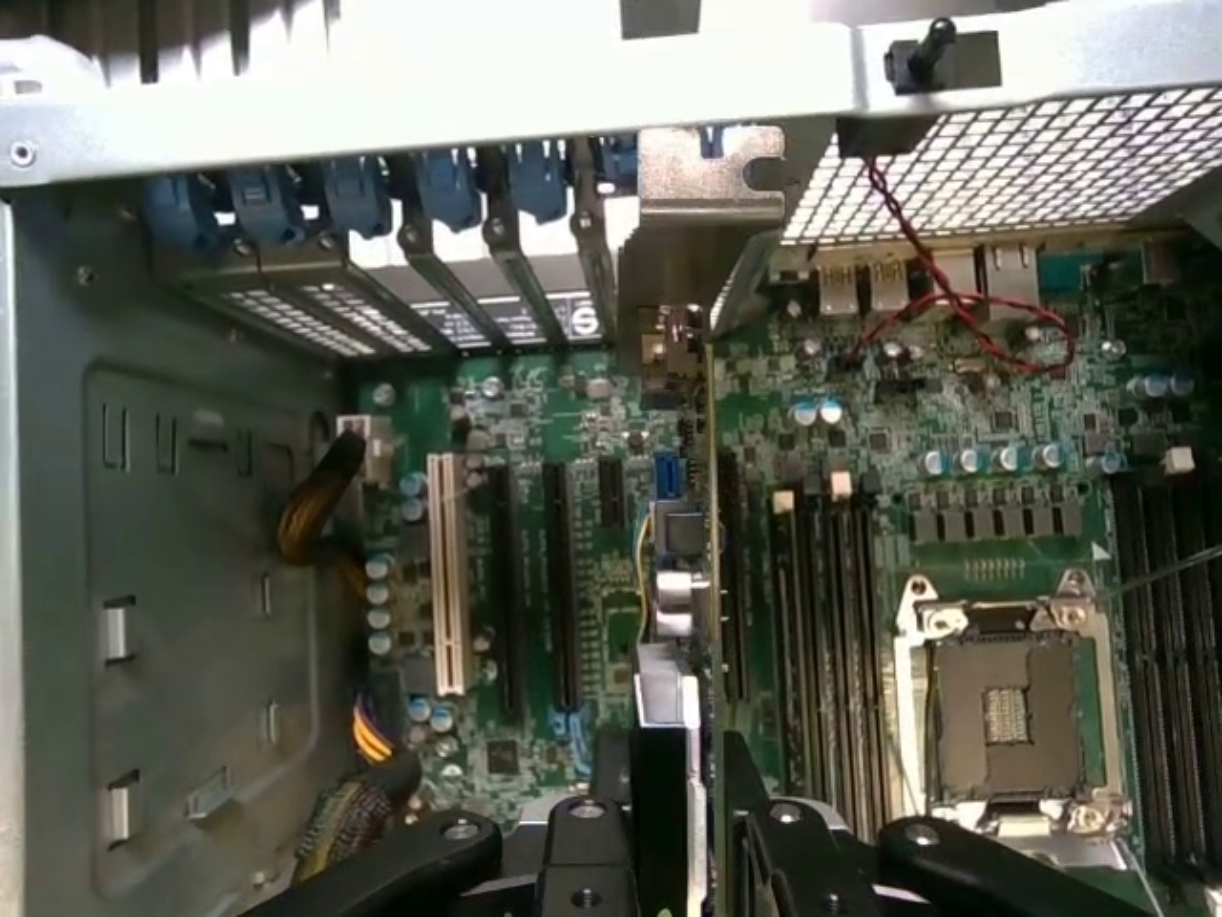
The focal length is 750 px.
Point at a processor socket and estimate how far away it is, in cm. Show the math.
Position in the image: (1009, 707)
Edges: (1011, 598), (1011, 828)
Apparent span = 828 − 598 = 230 px
Real span ≈ 8.0 cm
Depth = focal length × real span ÷ apparent span = 750 × 8.0 ÷ 230 = 26.1 cm
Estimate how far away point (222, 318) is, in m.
0.210
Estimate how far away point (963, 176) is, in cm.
19.7
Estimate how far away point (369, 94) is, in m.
0.134
